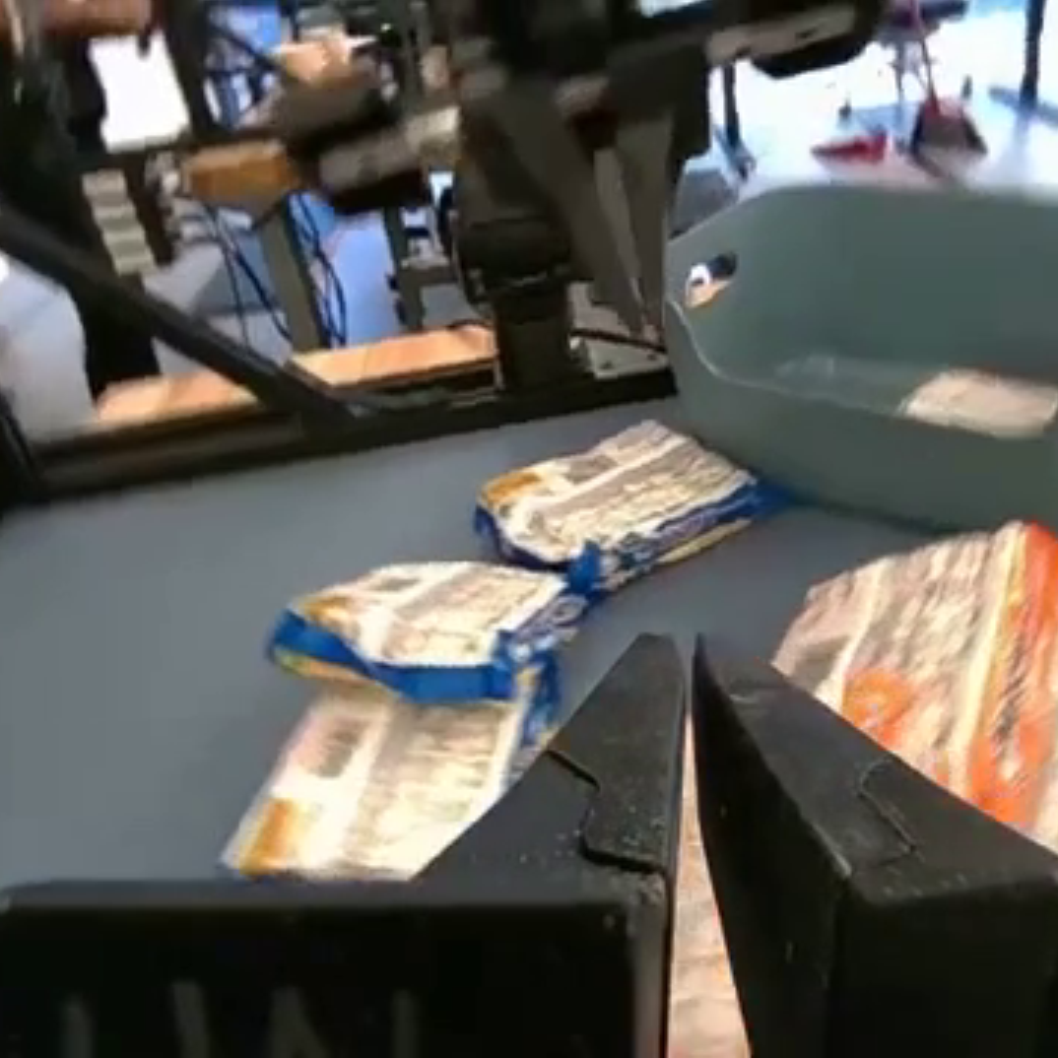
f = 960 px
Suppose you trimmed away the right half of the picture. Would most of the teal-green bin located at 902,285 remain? no
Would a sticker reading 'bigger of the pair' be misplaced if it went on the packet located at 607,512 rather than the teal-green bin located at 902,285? yes
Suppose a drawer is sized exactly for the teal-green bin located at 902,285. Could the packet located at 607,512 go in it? yes
